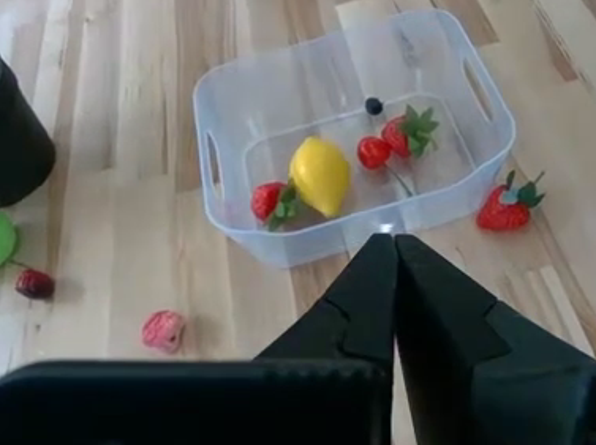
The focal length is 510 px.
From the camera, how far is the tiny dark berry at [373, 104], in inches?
16.3in.

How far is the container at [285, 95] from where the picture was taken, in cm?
44.0cm.

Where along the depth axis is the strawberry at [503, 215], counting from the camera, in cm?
34.5cm.

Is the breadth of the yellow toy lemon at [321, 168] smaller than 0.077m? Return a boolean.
True

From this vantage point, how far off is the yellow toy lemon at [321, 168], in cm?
35.8cm.

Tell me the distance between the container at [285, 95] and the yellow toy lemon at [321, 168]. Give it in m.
0.110m.

